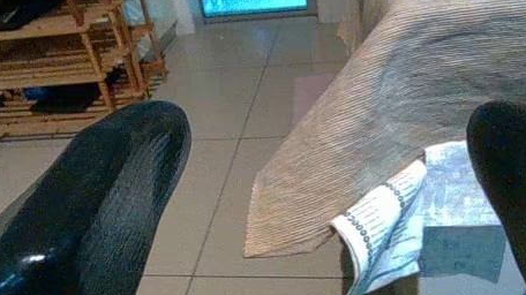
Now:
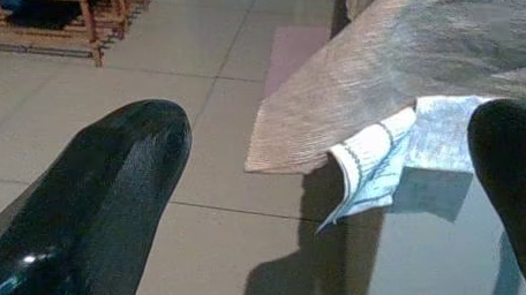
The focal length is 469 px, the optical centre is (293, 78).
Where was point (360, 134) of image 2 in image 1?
[364, 199]
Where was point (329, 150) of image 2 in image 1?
[331, 223]
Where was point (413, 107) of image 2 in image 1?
[422, 159]
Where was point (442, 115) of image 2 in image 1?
[457, 163]
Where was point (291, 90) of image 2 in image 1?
[283, 159]
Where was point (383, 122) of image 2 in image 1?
[390, 182]
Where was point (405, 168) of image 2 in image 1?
[427, 229]
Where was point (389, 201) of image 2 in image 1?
[415, 268]
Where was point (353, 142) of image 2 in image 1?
[357, 210]
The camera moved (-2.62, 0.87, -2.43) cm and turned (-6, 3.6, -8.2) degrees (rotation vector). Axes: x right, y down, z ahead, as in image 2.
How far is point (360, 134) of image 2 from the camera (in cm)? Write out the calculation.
Same point in image 1: (364, 199)
Lens distortion: small
Without the rotation = (364, 199) rotated by (6, -3.6, 8.2) degrees = (319, 154)
Shift in x = 319 - 360 = -41 px
Pixels from centre = 319 - 293 = 26 px
Depth = (focal length · move right - pixels from centre · move ahead) / shift = (469 · (-2.62) - 26 · (-2.43)) / (-41) = (-1228.78 - (-63.18)) / (-41) = -1165.6 / (-41) = 28.4 cm
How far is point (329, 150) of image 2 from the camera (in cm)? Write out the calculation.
Same point in image 1: (331, 223)
Lens distortion: small
Without the rotation = (331, 223) rotated by (6, -3.6, 8.2) degrees = (284, 172)
Shift in x = 284 - 329 = -45 px
Pixels from centre = 284 - 293 = -9 px
Depth = (focal length · move right - pixels from centre · move ahead) / shift = (469 · (-2.62) - (-9) · (-2.43)) / (-45) = (-1228.78 - 21.87) / (-45) = -1250.65 / (-45) = 27.8 cm
